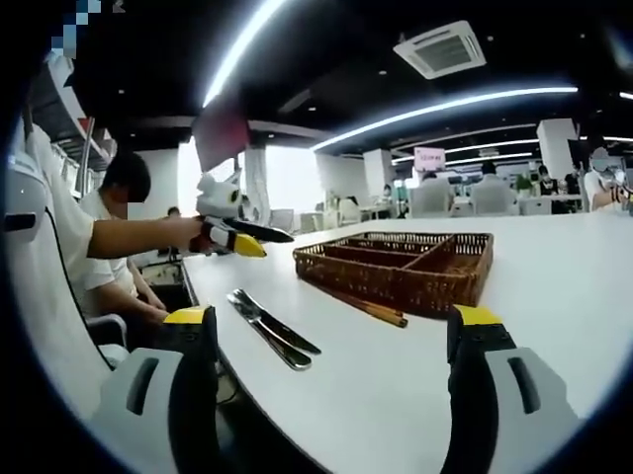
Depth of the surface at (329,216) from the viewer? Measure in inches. approximately 153.9 inches
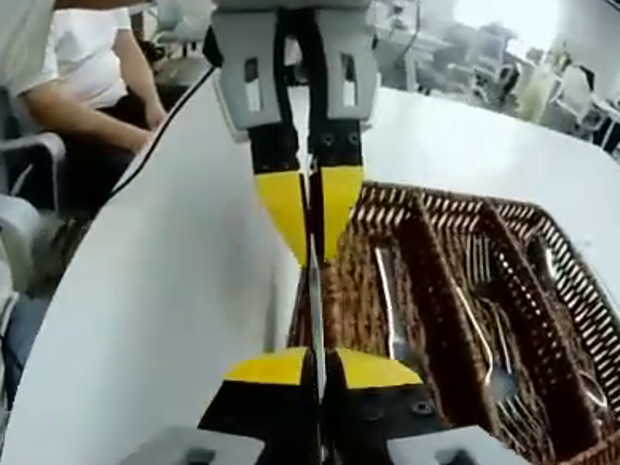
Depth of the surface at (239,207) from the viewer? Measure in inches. approximately 12.4 inches
